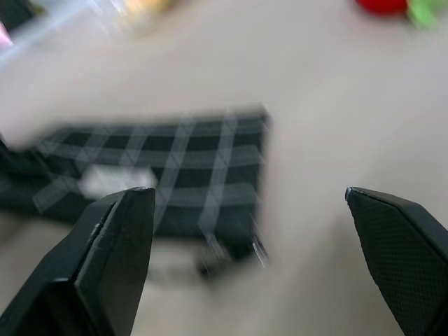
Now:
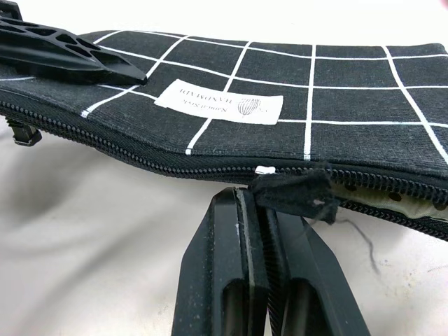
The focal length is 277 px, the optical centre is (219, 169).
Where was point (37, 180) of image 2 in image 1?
[35, 238]
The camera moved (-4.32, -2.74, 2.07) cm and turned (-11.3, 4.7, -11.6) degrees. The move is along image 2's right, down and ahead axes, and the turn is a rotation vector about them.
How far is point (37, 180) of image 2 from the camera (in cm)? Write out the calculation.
Same point in image 1: (35, 238)
Lens distortion: small
With the camera's turn undone = (35, 238) rotated by (11.3, -4.7, 11.6) degrees = (-1, 143)
Parallax in x = -1 - 37 = -38 px
Pixels from centre = -1 - 219 = -220 px
Depth = (focal length * move right - pixels from centre * move ahead) / parallax = (277 * (-4.32) - (-220) * 2.07) / (-38) = (-1196.64 - (-455.4)) / (-38) = -741.24 / (-38) = 19.5 cm
